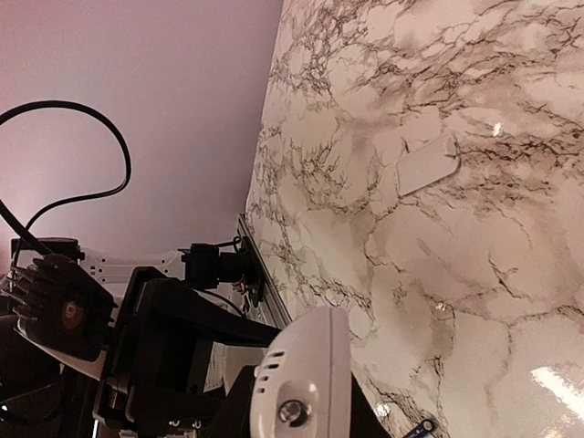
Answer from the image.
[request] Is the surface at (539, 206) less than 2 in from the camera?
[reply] No.
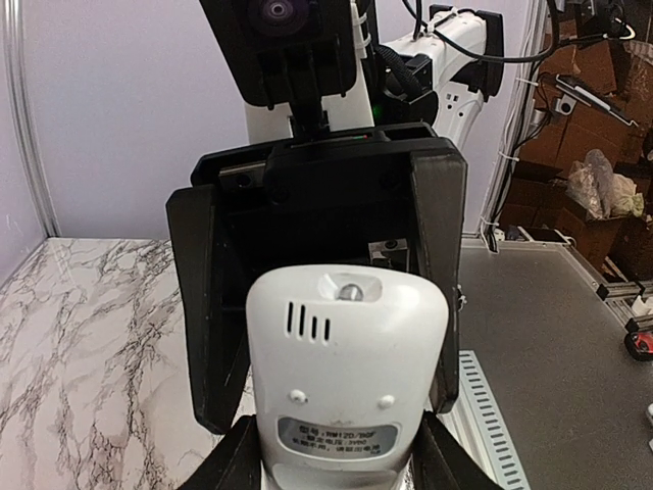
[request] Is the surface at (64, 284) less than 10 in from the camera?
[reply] No.
